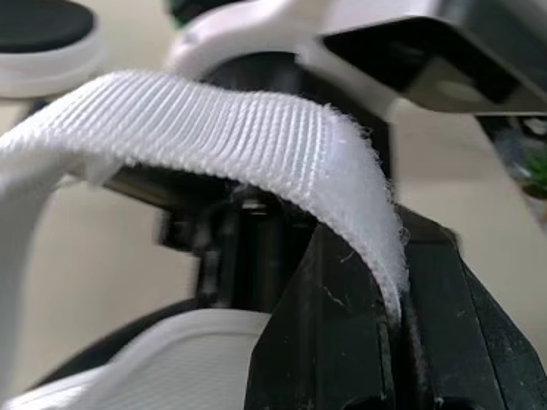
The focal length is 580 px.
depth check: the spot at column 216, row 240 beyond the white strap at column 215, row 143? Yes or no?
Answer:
yes
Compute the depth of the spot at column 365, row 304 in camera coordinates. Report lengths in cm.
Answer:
~6.6cm
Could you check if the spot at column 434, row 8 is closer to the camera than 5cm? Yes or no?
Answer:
no
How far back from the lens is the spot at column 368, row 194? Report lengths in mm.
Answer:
~77mm
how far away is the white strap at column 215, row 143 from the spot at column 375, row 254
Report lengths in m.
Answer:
~0.024m
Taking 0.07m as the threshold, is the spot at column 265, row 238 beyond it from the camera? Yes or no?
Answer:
yes
